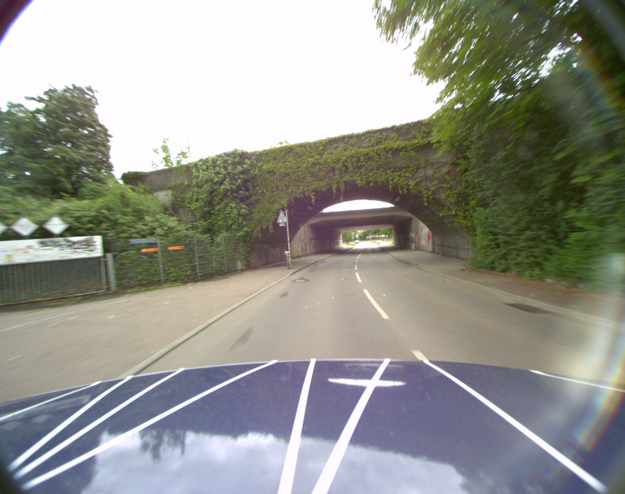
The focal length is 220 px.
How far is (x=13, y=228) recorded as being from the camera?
8.28 metres

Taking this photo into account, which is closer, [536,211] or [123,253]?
[536,211]

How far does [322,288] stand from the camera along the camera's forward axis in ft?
28.8

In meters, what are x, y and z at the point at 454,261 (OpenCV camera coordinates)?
(9.08, 0.80, 14.11)

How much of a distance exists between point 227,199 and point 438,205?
13336 mm

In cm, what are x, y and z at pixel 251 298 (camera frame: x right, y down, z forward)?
(-207, 161, 727)

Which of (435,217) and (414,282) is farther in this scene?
(435,217)

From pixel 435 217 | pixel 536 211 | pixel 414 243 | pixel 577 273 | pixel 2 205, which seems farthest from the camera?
pixel 414 243

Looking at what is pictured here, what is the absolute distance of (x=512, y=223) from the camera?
7.66 meters

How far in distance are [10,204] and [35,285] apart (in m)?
3.91

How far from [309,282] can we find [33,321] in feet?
28.9

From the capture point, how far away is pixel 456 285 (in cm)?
832

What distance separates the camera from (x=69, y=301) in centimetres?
882

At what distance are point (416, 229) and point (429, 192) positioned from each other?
17674 mm

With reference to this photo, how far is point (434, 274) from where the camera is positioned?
1058 centimetres

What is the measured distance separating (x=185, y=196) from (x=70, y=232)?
7.23m

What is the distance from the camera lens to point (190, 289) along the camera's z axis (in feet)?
31.3

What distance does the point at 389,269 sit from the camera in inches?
554

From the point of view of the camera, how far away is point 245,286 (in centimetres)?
945

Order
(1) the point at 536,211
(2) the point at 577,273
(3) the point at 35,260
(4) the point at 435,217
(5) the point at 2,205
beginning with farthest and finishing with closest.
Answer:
(4) the point at 435,217 > (5) the point at 2,205 > (3) the point at 35,260 > (1) the point at 536,211 > (2) the point at 577,273

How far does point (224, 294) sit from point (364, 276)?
22.5 ft

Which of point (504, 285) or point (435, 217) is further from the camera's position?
point (435, 217)

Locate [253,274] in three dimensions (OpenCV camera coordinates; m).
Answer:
(-3.65, 1.50, 13.19)
